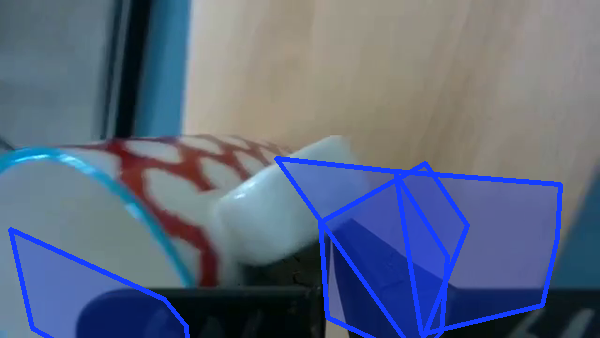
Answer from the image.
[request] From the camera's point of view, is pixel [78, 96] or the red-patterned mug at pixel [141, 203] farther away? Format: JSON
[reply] {"estimate": "pixel [78, 96]"}
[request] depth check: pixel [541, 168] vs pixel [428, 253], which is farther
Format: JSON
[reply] {"estimate": "pixel [428, 253]"}
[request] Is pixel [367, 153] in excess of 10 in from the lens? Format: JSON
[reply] {"estimate": false}
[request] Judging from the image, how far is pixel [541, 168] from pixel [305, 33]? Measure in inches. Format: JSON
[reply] {"estimate_in": 4.7}
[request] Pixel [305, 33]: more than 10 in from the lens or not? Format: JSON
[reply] {"estimate": false}
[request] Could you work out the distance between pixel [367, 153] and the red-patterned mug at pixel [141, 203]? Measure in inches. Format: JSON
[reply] {"estimate_in": 4.3}
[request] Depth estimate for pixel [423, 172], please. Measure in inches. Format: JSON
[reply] {"estimate_in": 5.5}
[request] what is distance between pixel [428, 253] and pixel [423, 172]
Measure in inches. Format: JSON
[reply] {"estimate_in": 1.6}
